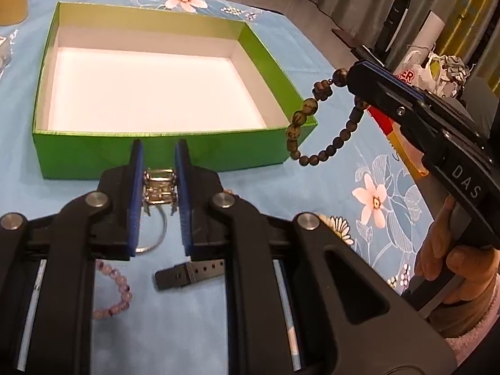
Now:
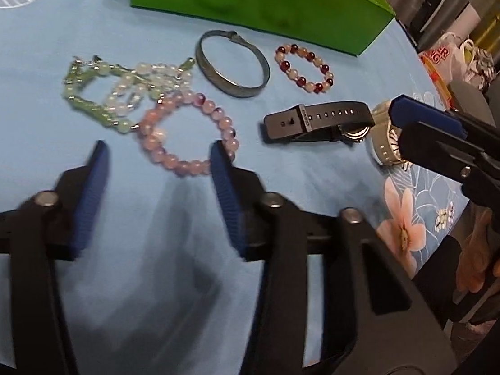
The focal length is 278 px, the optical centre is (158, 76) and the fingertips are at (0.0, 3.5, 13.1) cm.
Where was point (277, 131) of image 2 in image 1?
[167, 283]
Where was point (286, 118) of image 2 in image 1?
[175, 273]
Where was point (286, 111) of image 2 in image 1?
[174, 267]
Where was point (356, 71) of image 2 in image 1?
[281, 180]
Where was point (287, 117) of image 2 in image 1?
[175, 272]
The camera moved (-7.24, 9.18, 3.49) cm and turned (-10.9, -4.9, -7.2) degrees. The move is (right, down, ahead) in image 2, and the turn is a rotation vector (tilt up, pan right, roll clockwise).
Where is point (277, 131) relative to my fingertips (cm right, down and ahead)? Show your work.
In image 1: (167, 283)
Lens distortion: too large to triangulate
Depth by eye ~ 16.5 cm
Right of the camera ~ 7.7 cm
Down from the camera ~ 3.6 cm
From the fingertips = (right, down, depth) - fingertips = (7.7, 3.6, 16.5) - (0.0, 3.5, 13.1) = (7.7, 0.1, 3.4) cm
Between the fingers? no
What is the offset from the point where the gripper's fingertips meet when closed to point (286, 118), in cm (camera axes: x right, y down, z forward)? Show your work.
In image 1: (175, 273)
Lens distortion: too large to triangulate
Depth by eye ~ 16.7 cm
Right of the camera ~ 8.5 cm
Down from the camera ~ 2.8 cm
From the fingertips = (right, down, depth) - fingertips = (8.5, 2.8, 16.7) - (0.0, 3.5, 13.1) = (8.5, -0.7, 3.6) cm
Between the fingers? no
